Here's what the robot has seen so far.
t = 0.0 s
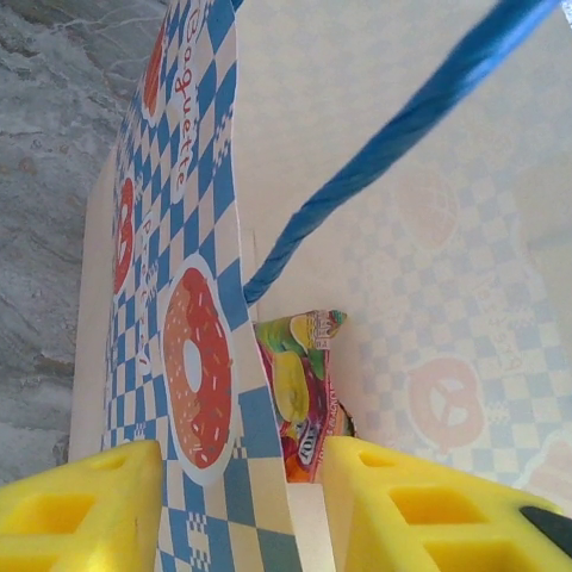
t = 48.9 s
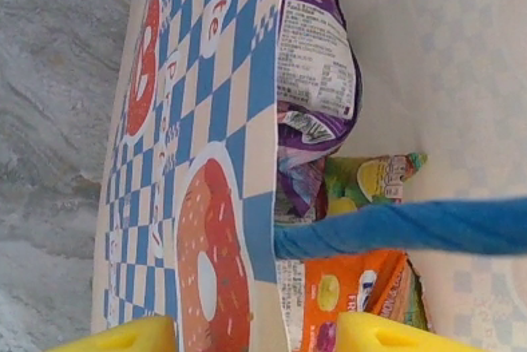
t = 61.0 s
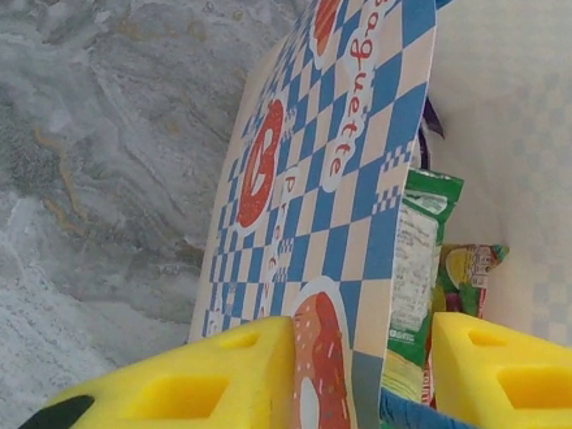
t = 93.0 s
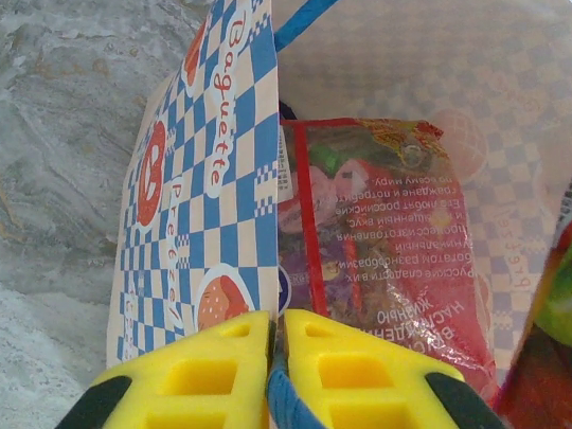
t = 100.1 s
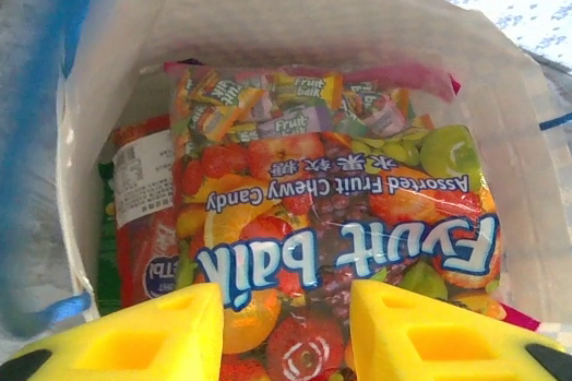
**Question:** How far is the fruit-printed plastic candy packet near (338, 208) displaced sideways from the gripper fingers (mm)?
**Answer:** 30 millimetres right

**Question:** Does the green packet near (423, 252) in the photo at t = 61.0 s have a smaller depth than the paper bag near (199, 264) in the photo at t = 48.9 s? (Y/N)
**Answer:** N

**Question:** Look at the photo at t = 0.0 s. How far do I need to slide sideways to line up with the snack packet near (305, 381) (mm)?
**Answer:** 45 millimetres right

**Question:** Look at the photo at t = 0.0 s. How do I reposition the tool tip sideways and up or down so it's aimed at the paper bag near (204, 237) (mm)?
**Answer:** 9 millimetres left, 31 millimetres up

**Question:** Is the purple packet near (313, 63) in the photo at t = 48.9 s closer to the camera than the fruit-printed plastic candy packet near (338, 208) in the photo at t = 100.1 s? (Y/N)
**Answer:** N

